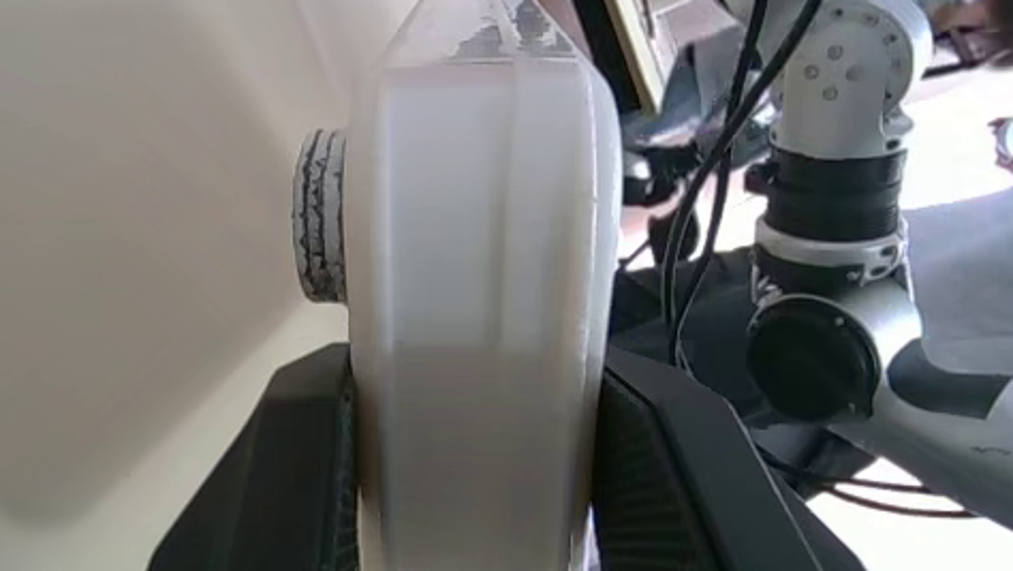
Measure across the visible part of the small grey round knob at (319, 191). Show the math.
Physical size ≈ 2.0 cm
Opposite edges: (319, 131), (319, 300)
Apparent size = 300 − 131 = 169 px
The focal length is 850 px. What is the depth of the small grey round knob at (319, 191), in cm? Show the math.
Depth = focal length × physical size / apparent size = 850 × 2.0 / 169 = 10.1 cm
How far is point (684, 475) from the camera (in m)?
0.07
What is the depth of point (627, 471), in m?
0.08
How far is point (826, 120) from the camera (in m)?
0.35
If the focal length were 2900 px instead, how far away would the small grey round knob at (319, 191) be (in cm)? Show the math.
Depth = focal length × physical size / apparent size = 2900 × 2.0 / 169 = 34.3 cm
